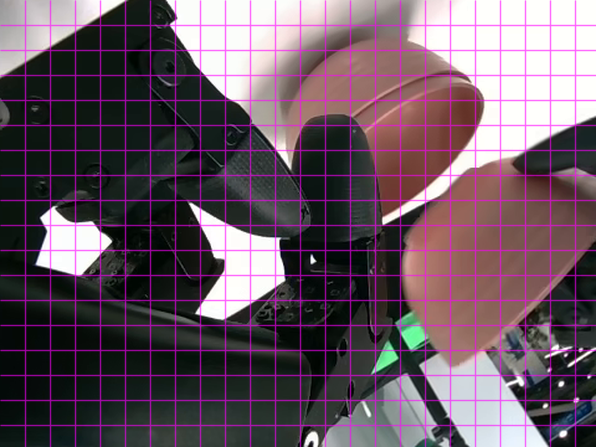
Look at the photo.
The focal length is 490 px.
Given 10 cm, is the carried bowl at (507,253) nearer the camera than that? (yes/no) No
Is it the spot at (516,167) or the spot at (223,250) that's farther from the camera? The spot at (223,250) lies farther out.
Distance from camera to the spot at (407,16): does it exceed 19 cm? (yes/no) Yes
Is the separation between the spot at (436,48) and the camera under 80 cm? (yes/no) Yes
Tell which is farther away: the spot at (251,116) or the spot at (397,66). Farther: the spot at (251,116)
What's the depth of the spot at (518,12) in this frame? Its depth is about 34.9 cm.
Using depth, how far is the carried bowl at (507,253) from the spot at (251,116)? Somewhere around 16.6 cm.
